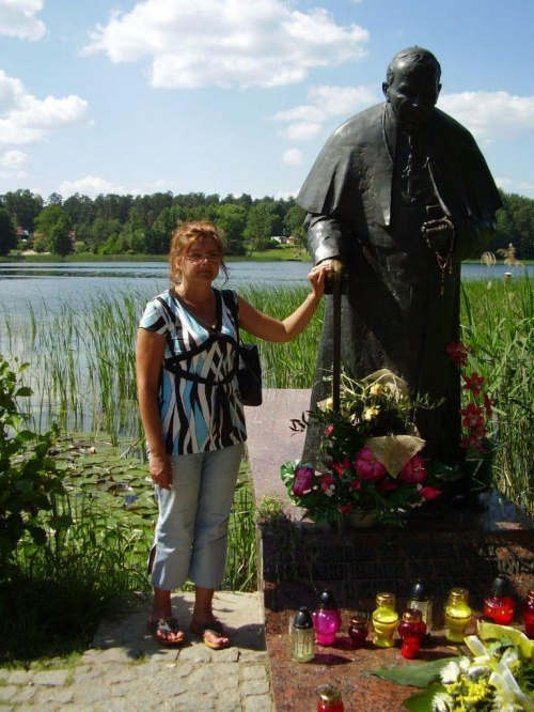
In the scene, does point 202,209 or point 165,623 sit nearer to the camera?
point 165,623

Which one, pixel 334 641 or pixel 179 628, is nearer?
pixel 334 641

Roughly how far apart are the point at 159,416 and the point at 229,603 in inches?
47.5

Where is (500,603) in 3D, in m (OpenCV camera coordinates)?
(0.88, 0.93, 2.99)

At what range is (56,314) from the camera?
10.6 meters

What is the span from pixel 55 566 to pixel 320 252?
1.88 meters

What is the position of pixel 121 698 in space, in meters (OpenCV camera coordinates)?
(-0.54, 1.27, 2.95)

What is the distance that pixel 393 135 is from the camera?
3365 mm

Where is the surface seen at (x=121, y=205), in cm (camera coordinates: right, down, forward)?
(-1010, -1040, 5528)

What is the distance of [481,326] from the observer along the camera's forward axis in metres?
5.83

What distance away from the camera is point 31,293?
16609mm

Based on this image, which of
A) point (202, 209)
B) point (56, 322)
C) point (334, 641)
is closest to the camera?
point (334, 641)

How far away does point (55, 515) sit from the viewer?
3.60m

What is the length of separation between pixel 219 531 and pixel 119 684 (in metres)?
0.69

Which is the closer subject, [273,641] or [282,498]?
[273,641]

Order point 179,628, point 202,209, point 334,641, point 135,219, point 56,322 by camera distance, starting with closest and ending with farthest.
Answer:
point 334,641 → point 179,628 → point 56,322 → point 202,209 → point 135,219

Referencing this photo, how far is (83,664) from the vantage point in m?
3.18

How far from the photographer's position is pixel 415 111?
321 cm

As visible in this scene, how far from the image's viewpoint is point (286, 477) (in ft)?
11.8

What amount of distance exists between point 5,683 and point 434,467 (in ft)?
6.31

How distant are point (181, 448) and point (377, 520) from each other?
0.85 meters

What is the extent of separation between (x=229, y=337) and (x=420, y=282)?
33.6 inches

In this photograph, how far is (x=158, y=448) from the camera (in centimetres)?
307
